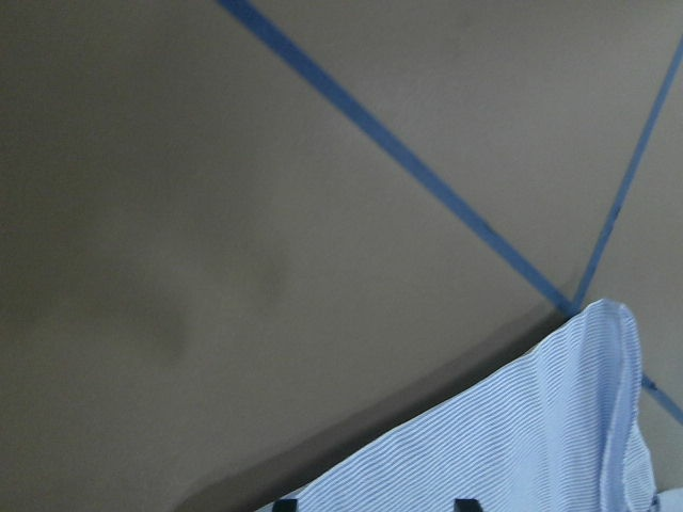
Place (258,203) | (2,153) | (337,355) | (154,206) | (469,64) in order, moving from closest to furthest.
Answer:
(2,153) → (154,206) → (258,203) → (337,355) → (469,64)

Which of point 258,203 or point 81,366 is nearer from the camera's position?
point 81,366

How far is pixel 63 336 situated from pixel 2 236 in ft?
0.13

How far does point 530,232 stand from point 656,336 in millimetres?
187

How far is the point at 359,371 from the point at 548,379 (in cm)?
14.4

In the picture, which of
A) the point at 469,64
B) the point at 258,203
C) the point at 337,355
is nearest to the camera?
the point at 258,203

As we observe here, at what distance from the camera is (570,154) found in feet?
1.09

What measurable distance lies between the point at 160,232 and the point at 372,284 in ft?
0.34

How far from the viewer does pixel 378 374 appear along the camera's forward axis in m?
0.26

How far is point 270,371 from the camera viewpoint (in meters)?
0.23

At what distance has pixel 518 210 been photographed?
304mm

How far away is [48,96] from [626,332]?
1.228ft

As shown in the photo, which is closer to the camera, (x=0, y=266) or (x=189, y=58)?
(x=0, y=266)

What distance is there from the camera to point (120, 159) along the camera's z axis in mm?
187

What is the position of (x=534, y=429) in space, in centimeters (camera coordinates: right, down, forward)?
(12.2, 10.9, 31.5)

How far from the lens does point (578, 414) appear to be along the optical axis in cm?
33.9

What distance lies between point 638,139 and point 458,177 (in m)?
0.20

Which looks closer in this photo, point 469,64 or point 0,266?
point 0,266

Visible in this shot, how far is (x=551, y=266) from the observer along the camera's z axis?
1.071 ft

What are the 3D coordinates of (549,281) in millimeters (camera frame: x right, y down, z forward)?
(136, 15, 327)

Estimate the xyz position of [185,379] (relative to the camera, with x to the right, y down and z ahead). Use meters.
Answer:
(-0.065, 0.050, 0.205)

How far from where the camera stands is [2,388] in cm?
17.3

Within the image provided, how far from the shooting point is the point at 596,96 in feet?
1.13
